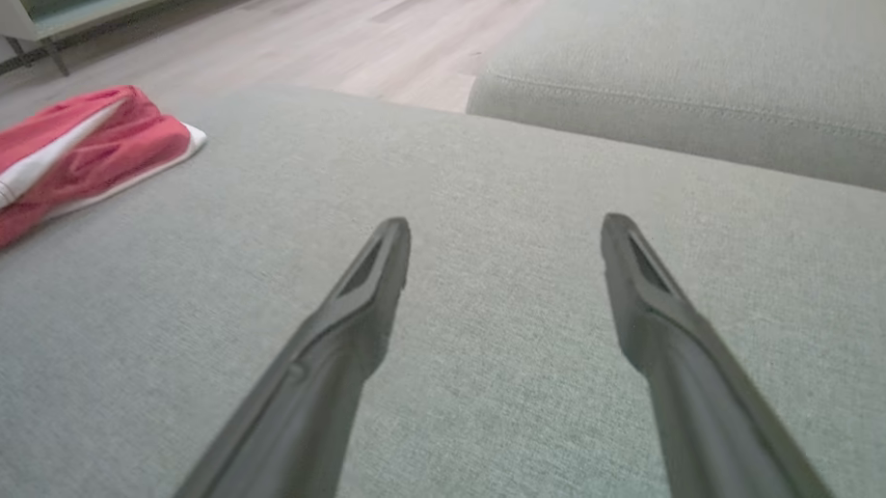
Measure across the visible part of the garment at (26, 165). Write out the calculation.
Real span ≈ 6.5 cm
Endpoints: (9, 129), (50, 214)
Span in the image = √((50 - 9)² + (214 - 129)²) = 94 px
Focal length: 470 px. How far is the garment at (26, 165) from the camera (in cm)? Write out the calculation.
Depth = focal length · real span / span in the image = 470 · 6.5 / 94 = 32.5 cm
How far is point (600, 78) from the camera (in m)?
0.513
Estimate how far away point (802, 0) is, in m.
0.583
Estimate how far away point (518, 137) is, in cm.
37.2
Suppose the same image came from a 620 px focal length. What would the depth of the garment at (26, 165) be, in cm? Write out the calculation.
Depth = focal length · real span / span in the image = 620 · 6.5 / 94 = 42.9 cm
